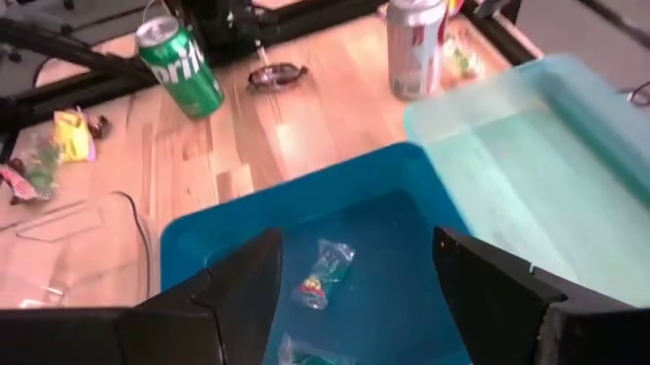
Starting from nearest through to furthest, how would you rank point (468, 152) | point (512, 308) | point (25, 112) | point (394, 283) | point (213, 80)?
point (512, 308)
point (394, 283)
point (468, 152)
point (213, 80)
point (25, 112)

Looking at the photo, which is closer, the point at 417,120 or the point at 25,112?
the point at 417,120

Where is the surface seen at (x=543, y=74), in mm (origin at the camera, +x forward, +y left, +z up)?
(353, -230, 117)

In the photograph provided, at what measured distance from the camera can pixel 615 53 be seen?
151.6 cm

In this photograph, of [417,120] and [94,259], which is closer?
[417,120]

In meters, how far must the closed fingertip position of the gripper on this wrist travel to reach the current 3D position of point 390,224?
0.24

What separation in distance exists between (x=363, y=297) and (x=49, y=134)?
1.782ft

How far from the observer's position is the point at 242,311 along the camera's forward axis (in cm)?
7.0

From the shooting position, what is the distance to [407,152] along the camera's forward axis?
0.32 meters

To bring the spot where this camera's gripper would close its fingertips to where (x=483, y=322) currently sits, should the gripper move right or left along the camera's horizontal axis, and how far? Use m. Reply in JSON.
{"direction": "right", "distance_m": 0.025}

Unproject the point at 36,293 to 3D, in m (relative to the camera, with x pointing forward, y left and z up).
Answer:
(0.366, 0.332, -0.125)

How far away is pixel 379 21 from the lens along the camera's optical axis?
524 mm

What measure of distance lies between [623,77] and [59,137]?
1.97m

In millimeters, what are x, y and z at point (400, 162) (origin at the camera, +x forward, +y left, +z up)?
(328, -69, 20)

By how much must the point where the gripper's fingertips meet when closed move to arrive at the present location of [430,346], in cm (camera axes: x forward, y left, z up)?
(16.6, -7.2, -11.9)

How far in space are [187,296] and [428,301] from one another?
0.27 metres

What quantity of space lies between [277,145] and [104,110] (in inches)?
12.60

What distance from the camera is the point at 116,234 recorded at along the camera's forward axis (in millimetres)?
391

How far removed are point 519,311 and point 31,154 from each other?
628 millimetres

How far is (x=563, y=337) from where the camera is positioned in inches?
2.14

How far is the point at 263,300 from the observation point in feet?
0.28

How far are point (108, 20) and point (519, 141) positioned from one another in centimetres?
308.9

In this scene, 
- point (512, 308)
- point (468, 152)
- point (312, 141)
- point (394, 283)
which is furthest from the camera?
point (312, 141)

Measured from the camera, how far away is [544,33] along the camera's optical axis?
165.8cm

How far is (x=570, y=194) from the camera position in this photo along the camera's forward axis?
326 millimetres

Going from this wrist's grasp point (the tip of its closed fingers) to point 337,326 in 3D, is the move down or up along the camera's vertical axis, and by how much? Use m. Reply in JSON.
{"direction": "down", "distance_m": 0.112}
